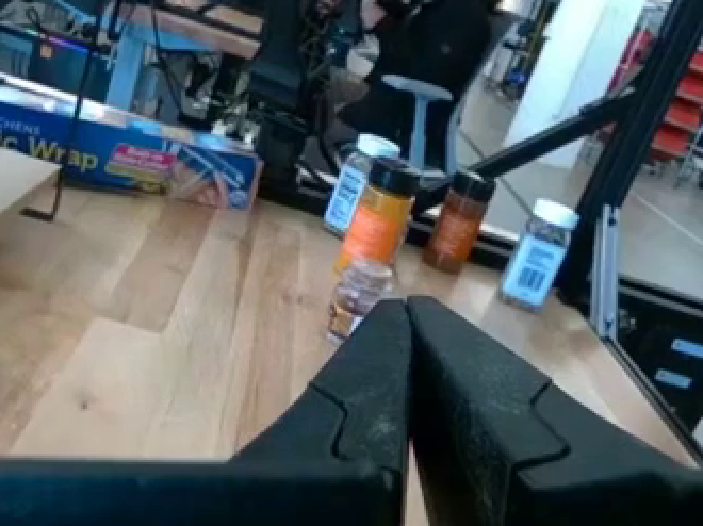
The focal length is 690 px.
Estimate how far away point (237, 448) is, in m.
0.37
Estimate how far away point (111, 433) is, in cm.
34.9
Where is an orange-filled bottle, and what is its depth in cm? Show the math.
Pixel: (375, 235)
Edges: (356, 212), (406, 231)
Size in the image = √((406 - 356)² + (231 - 212)²) = 53 px
Real size ≈ 4.8 cm
Distance from the camera = focal length · real size / size in the image = 690 · 4.8 / 53 = 62.5 cm
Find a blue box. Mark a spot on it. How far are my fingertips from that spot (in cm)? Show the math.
Where the fingertips would meet: at (398, 329), depth ≈ 11.0 cm
Blue box: at (133, 152), depth ≈ 64.9 cm
Forward = object depth - fingertip depth = 64.9 - 11.0 = 53.9 cm
Right of the fingertips ≈ -19.9 cm
Down from the fingertips ≈ -7.2 cm
Straight-line distance = √(forward² + right² + down²) = √(53.9² + (-19.9)² + (-7.2)²) = 57.9 cm
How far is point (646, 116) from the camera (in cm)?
73.5
